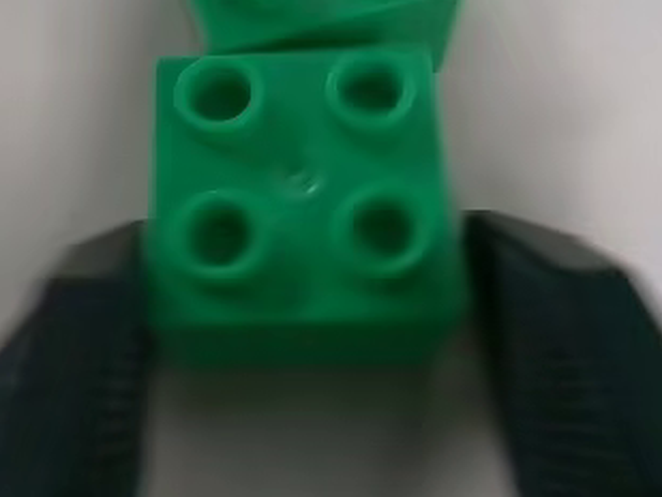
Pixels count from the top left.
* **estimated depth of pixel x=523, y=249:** 0.086 meters
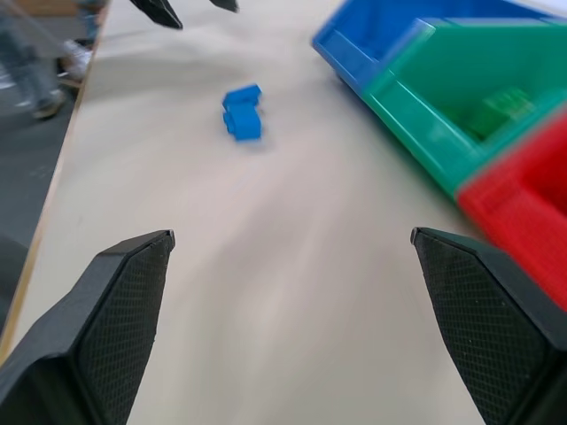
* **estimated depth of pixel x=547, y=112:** 0.168 meters
